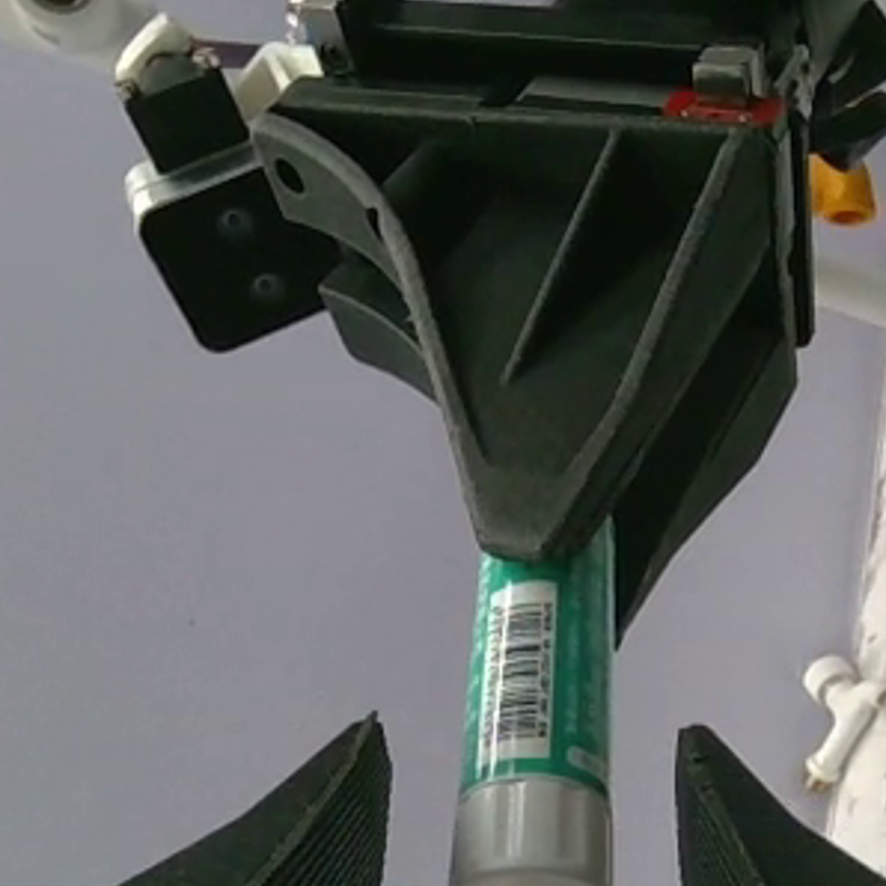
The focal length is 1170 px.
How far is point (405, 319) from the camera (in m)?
0.233
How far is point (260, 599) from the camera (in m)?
0.790
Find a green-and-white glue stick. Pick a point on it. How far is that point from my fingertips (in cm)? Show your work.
Where the fingertips would meet: at (530, 754), depth ≈ 14.9 cm
Green-and-white glue stick: at (530, 872), depth ≈ 13.3 cm
Ahead = object depth - fingertip depth = 13.3 - 14.9 = -1.6 cm
Right of the fingertips ≈ 0.1 cm
Down from the fingertips ≈ 1.2 cm
Straight-line distance = sqrt(ahead^2 + right^2 + down^2) = sqrt((-1.6)^2 + 0.1^2 + 1.2^2) = 2.0 cm
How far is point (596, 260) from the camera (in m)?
0.185
